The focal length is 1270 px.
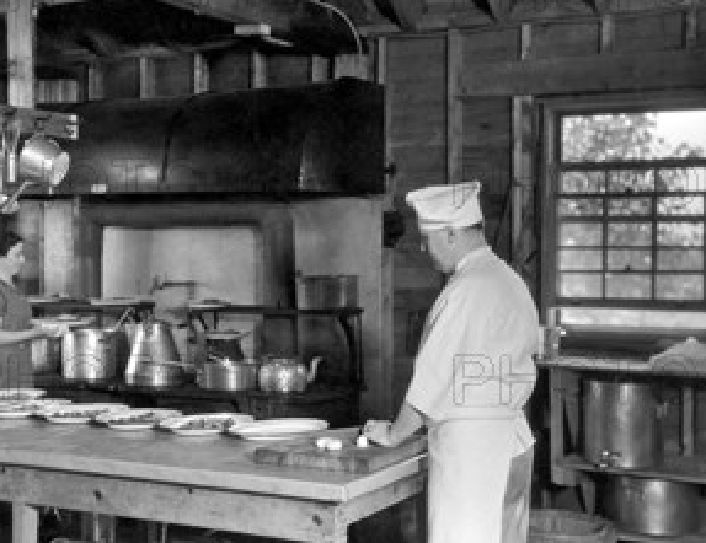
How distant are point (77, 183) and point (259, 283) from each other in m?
1.31

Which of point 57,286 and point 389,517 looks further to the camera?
point 57,286

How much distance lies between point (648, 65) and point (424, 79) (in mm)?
1316

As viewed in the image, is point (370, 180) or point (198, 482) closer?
point (198, 482)

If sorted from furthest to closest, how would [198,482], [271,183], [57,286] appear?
1. [57,286]
2. [271,183]
3. [198,482]

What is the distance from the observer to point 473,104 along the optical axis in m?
7.64

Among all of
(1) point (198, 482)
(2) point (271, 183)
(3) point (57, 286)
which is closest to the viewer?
(1) point (198, 482)

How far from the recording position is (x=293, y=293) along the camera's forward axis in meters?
7.78

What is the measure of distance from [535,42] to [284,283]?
2019 mm

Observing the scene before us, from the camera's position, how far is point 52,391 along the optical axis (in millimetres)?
7190

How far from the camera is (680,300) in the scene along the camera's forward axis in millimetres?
7230

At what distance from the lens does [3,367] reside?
642cm

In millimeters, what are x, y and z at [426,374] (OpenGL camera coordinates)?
(233, -332, -4128)

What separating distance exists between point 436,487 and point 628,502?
9.41ft

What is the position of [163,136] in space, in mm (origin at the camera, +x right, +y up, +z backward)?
(-1143, 818, -7654)

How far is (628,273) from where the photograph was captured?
7.35m

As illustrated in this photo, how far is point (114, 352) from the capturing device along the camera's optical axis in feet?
23.4

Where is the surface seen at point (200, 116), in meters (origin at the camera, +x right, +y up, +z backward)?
(-0.91, 0.93, -7.60)

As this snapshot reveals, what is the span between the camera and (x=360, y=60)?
7.93 m

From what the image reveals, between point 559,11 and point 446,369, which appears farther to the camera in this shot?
point 559,11

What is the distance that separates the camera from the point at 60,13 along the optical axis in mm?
8490

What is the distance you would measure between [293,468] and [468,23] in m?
4.17

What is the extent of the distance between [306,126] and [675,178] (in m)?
2.03
